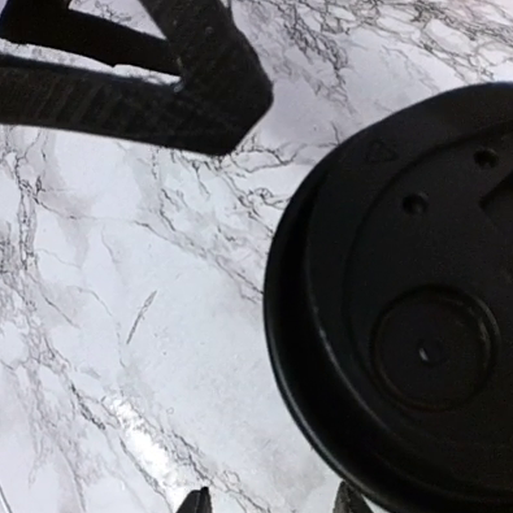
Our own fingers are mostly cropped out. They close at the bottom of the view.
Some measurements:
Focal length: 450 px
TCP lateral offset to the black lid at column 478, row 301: right: 0.030 m
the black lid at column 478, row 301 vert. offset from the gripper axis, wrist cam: up: 0.058 m
